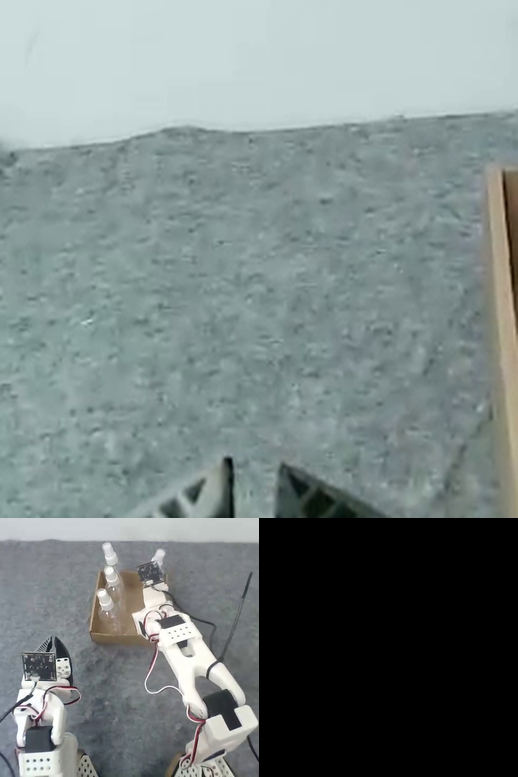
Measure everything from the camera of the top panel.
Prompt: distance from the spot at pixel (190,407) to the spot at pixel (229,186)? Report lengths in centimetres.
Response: 14.3

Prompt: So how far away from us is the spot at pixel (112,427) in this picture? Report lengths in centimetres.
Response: 32.9

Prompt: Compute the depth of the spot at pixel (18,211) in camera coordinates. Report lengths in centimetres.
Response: 45.4

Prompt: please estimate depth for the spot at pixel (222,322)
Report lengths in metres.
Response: 0.366

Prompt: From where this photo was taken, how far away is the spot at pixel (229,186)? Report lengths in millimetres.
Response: 445

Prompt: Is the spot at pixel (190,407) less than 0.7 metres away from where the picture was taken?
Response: Yes

